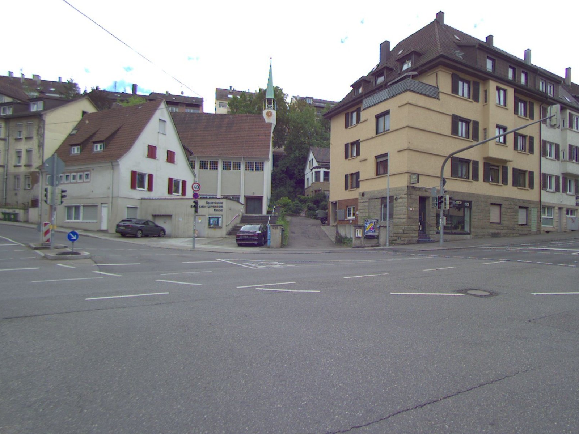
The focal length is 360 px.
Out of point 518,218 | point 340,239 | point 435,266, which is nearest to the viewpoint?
point 435,266

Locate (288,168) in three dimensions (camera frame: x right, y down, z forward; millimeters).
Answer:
(-134, -8673, 66383)

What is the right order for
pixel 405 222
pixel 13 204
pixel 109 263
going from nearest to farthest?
1. pixel 109 263
2. pixel 405 222
3. pixel 13 204

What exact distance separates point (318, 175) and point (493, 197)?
2887cm

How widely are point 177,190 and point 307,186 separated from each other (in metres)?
26.0

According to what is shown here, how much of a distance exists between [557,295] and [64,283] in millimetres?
10735

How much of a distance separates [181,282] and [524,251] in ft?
46.2

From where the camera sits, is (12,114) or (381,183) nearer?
(381,183)

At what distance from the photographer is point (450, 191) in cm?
2573

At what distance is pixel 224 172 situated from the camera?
163 feet

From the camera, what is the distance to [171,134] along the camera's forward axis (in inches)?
1481

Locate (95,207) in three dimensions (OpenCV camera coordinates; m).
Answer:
(-17.58, -0.87, 33.40)

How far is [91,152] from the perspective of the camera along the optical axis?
34.8 m

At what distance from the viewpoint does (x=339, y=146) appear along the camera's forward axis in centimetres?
3618

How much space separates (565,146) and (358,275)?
34.8 meters

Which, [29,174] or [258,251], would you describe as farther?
[29,174]

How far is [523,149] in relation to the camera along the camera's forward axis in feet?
99.9

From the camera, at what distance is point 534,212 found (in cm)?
3102

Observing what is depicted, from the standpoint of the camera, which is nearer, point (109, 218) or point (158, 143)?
point (109, 218)

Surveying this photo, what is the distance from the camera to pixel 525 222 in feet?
99.2

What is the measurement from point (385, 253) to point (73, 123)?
39.4 meters

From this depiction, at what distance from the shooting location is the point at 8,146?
42729 millimetres

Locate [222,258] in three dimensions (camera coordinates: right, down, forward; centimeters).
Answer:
(-264, 160, 1427)
